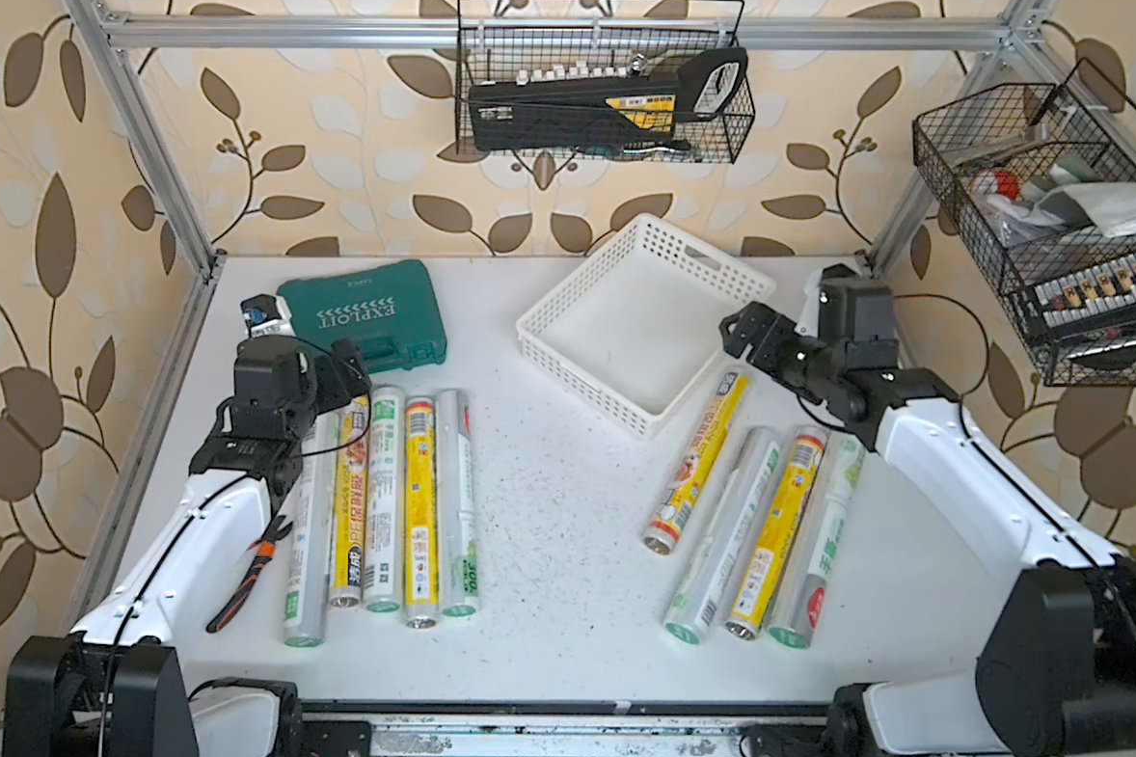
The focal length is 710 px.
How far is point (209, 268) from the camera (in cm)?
125.2
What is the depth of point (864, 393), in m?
0.62
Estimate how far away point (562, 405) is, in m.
1.05
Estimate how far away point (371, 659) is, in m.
0.84
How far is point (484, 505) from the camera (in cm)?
94.5
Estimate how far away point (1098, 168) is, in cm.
77.0
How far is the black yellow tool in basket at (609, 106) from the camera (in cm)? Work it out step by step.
Opposite edges: (604, 61), (614, 150)
Actual span ≈ 10.5 cm
Span in the image = √((614 − 604)² + (150 − 61)²) = 90 px
Depth = focal length × actual span ÷ span in the image = 710 × 10.5 ÷ 90 = 82.8 cm
